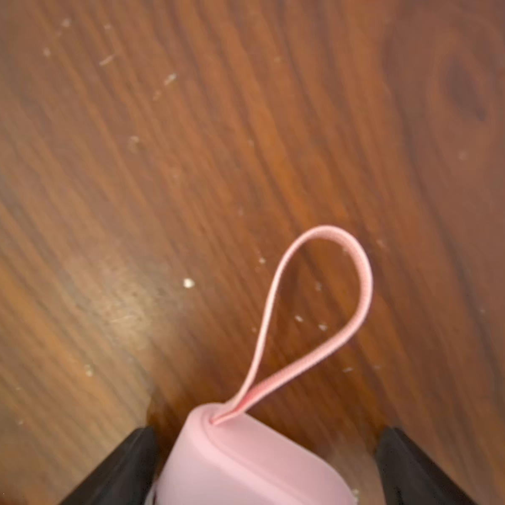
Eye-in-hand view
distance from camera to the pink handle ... 4 inches.
